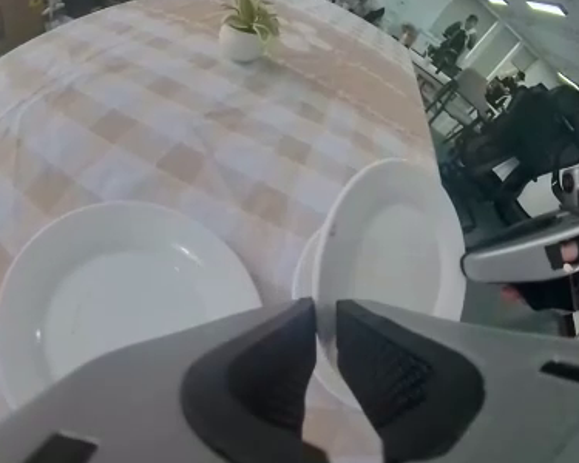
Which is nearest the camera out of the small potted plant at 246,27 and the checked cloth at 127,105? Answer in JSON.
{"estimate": "checked cloth"}

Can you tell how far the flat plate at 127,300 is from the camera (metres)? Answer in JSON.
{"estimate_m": 0.123}

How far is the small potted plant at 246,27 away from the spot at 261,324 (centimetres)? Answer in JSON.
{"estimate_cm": 28.3}

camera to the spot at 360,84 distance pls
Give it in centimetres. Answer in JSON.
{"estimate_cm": 32.8}

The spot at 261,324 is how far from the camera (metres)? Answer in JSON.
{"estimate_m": 0.086}

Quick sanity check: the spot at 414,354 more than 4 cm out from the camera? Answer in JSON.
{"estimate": true}

